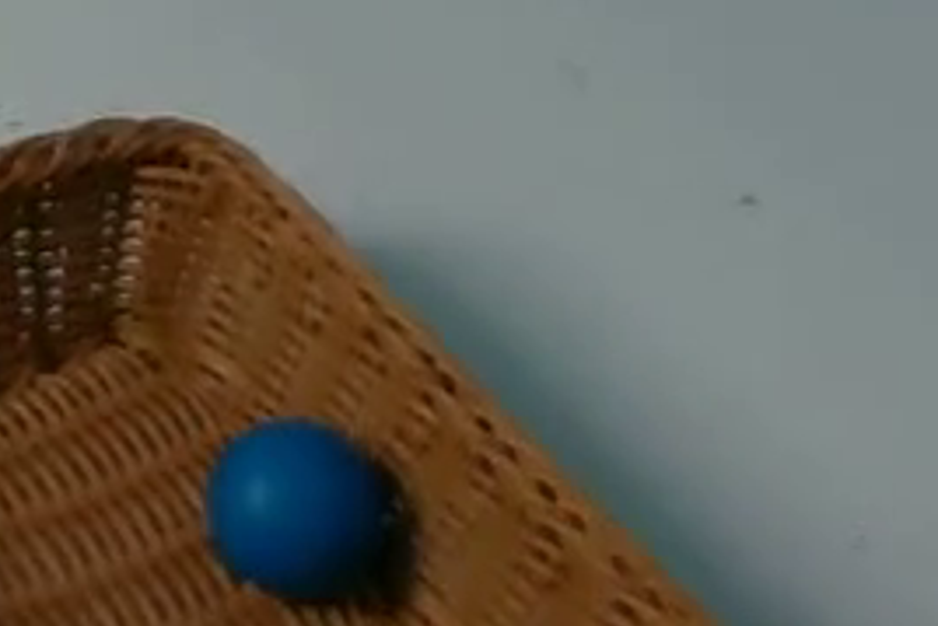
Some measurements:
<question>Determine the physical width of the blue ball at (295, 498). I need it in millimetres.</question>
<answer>45</answer>
